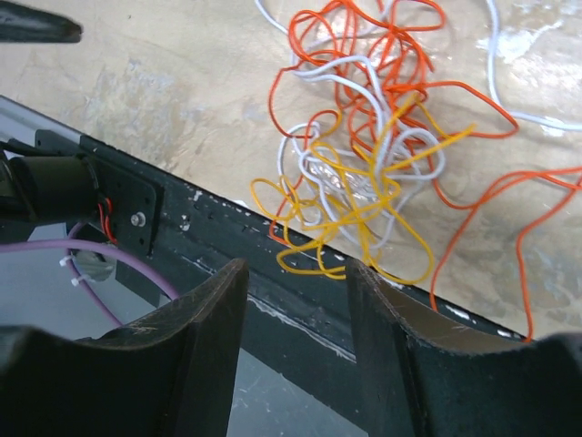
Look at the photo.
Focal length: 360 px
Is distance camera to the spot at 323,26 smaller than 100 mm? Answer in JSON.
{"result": false}
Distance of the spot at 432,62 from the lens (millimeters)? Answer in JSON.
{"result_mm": 197}
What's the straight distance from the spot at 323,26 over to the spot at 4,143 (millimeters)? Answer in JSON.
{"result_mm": 289}
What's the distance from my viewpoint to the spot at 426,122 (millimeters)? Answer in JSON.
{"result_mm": 204}
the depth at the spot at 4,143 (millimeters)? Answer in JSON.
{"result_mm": 307}
